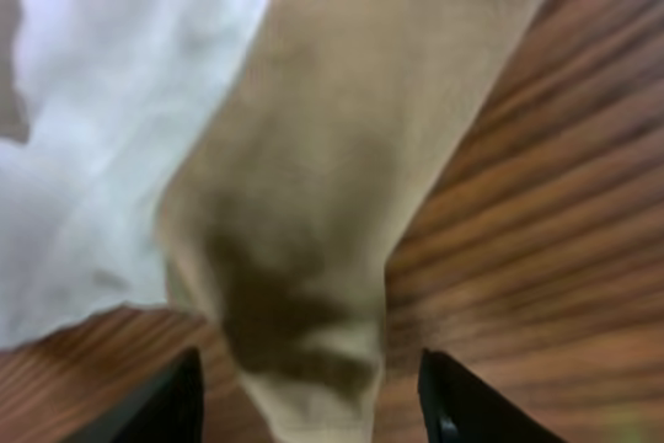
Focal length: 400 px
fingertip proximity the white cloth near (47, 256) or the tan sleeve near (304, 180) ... the tan sleeve
